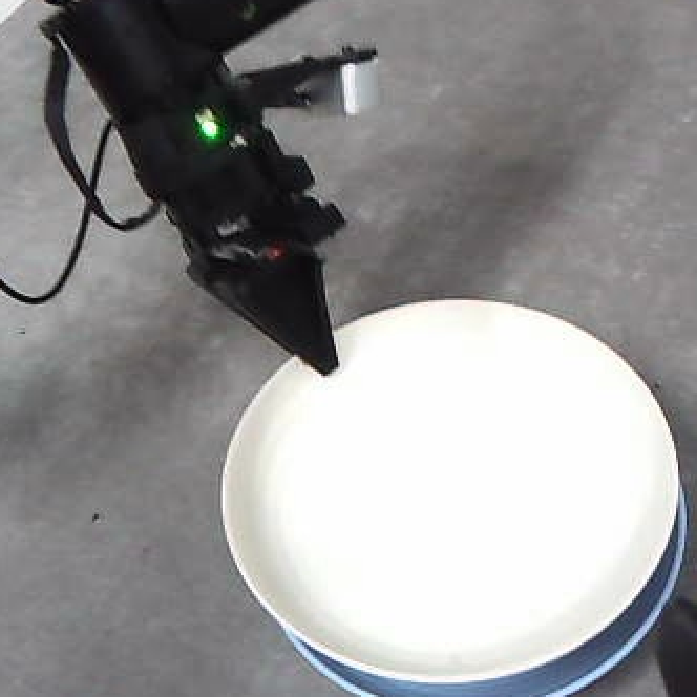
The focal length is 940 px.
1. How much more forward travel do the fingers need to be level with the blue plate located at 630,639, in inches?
The gripper's remaining advance to be level with the blue plate located at 630,639 is 8.8 inches.
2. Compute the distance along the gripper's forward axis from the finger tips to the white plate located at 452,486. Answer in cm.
Projected onto the approach axis, the distance from the fingertips to the white plate located at 452,486 comes to 30.7 centimetres.
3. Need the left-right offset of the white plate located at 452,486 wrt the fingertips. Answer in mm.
Laterally, the white plate located at 452,486 lies away from the gripper tips by 68 millimetres to the right.
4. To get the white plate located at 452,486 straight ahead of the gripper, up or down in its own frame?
To aim directly at the white plate located at 452,486, the end effector must shift, in its own frame, down.
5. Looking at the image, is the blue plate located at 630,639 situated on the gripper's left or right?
From the hand's current position, the blue plate located at 630,639 is to the right.
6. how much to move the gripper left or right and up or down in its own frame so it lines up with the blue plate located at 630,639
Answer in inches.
The in-plane displacement from the gripper axis to the blue plate located at 630,639 amounts to 5.2 inches to the right and 6.3 inches down.
